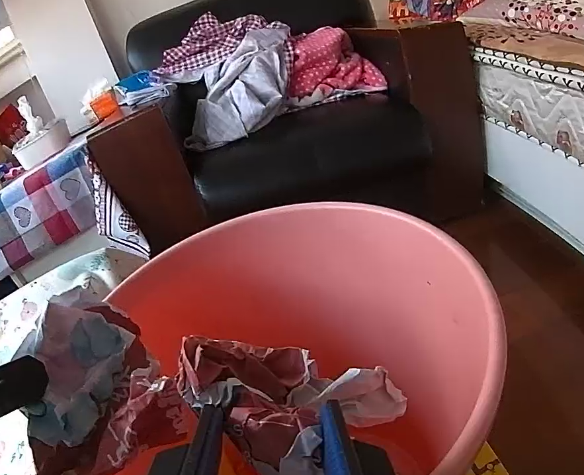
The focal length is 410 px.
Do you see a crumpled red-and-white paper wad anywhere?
yes
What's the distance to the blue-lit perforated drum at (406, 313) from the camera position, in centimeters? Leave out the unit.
no blue-lit perforated drum in view
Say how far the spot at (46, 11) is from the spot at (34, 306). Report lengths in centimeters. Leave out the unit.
133.7
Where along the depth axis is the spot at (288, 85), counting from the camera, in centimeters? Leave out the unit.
98.9
